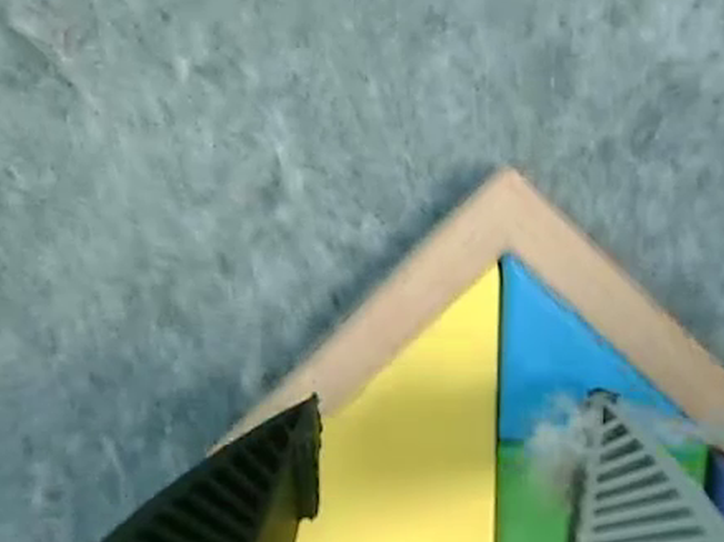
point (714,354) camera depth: 5.2 inches
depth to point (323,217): 5.1 inches
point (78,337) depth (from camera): 5.5 inches
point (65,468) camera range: 5.8 inches
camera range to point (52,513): 6.0 inches
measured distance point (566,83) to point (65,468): 4.7 inches
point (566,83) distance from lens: 4.8 inches
